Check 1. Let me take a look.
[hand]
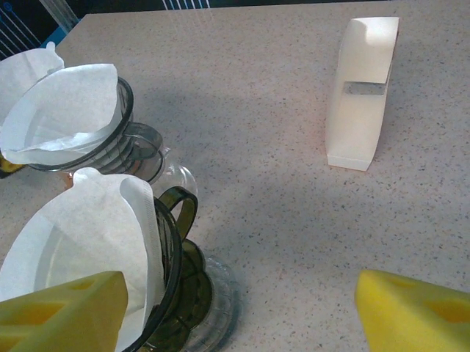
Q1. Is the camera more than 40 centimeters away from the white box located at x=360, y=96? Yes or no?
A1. No

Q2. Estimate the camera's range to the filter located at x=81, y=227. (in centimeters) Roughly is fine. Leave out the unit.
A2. 18

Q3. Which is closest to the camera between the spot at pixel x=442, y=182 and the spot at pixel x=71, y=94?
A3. spot at pixel x=71, y=94

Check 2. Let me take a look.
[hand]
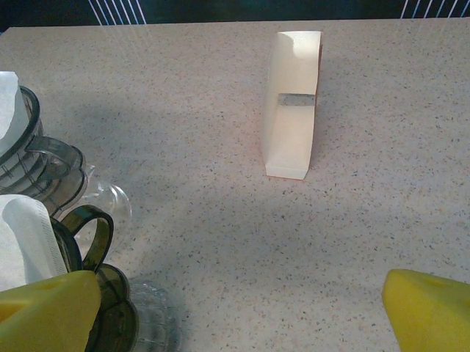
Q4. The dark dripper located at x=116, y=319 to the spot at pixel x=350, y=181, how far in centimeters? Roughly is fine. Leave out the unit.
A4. 27

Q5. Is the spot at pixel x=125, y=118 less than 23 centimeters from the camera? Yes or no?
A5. No

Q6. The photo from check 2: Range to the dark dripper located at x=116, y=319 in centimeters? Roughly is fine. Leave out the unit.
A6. 19

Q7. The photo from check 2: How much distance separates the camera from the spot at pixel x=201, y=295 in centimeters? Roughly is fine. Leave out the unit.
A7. 29

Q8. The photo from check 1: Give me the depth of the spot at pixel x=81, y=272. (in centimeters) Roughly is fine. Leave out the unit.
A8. 18

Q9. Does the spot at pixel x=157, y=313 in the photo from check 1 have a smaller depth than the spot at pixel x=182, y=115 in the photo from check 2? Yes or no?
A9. Yes

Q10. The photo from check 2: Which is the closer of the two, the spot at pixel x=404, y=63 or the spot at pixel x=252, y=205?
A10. spot at pixel x=252, y=205

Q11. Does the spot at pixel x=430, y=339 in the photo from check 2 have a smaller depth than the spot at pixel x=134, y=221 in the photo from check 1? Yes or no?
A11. Yes

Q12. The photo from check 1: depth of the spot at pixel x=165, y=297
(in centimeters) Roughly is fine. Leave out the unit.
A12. 15

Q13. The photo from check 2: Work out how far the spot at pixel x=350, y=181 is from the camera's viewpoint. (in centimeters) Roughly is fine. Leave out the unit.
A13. 34

